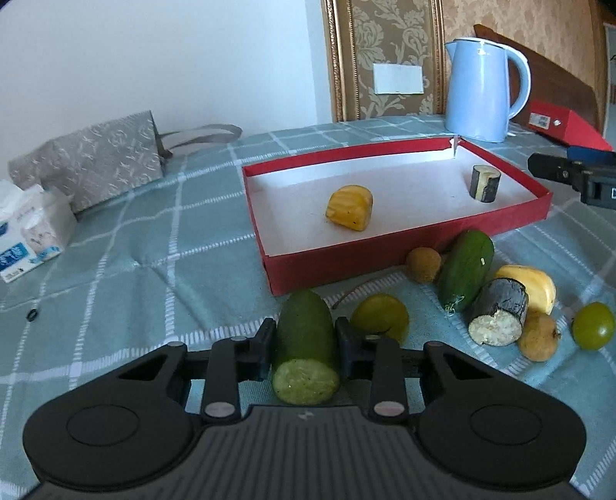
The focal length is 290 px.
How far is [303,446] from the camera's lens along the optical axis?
0.050m

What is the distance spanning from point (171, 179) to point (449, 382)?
1.505 ft

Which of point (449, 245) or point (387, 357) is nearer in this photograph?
point (387, 357)

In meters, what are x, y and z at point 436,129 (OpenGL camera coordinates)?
(0.288, 0.279, -0.543)

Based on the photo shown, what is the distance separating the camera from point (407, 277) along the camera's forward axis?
0.203m

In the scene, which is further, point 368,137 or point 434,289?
point 368,137

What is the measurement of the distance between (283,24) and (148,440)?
0.840m

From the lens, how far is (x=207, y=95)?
0.623 meters

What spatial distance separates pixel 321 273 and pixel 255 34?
0.705 m

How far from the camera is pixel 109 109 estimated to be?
0.534 m

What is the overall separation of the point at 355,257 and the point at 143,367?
0.150 m

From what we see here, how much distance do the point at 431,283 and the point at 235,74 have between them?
2.293ft

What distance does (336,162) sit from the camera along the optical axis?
0.350m

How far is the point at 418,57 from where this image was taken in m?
0.652

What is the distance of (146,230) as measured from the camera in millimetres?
298

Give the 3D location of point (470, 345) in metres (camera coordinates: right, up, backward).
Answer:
(0.102, -0.055, -0.151)

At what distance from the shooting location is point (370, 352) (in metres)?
0.099

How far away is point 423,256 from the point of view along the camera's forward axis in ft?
0.625

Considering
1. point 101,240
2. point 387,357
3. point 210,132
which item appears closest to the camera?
point 387,357

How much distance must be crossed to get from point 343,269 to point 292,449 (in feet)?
0.513

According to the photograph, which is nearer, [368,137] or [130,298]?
[130,298]

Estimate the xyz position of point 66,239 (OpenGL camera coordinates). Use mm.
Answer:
(-329, 24, -295)

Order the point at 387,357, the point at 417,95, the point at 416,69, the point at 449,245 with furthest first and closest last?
the point at 417,95, the point at 416,69, the point at 449,245, the point at 387,357
